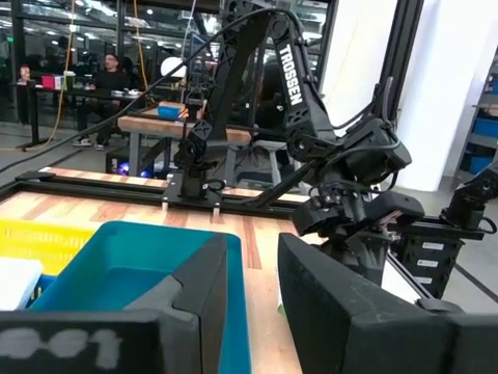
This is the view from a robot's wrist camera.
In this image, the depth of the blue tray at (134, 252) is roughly 47.7 centimeters.
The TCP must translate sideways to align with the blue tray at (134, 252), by 14.2 centimeters left.
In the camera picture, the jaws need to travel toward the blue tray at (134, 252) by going down.
